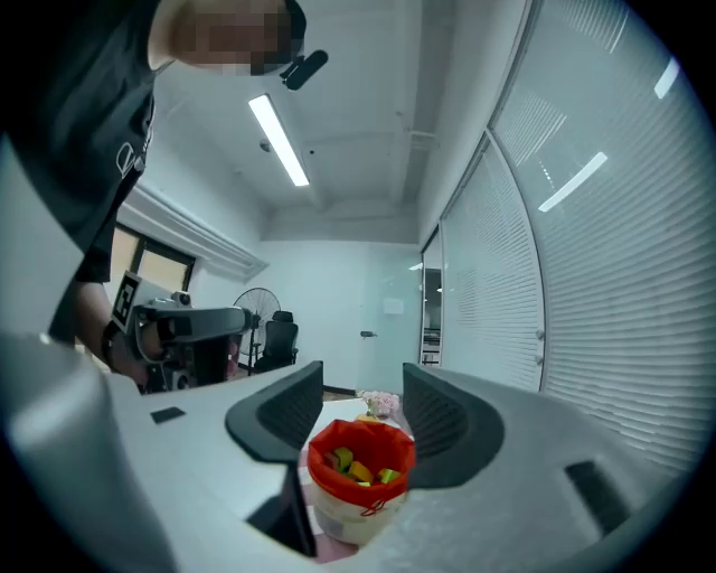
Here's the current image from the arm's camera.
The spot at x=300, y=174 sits 1.75 metres from the camera.
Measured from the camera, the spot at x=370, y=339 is 2.37 metres away.
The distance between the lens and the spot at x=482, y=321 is 0.89 metres.
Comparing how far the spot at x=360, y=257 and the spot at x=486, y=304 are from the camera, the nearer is the spot at x=486, y=304.
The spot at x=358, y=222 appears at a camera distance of 2.86 metres.
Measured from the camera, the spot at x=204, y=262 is 2.02 metres away.
